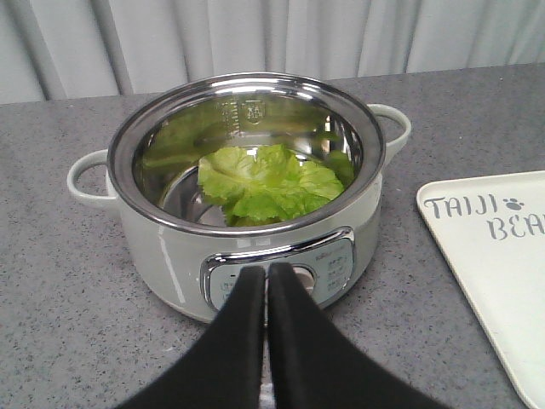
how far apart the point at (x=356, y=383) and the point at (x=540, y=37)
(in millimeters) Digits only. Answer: 833
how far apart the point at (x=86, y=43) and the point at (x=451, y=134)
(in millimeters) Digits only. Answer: 558
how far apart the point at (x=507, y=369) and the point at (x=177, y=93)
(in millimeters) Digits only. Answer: 379
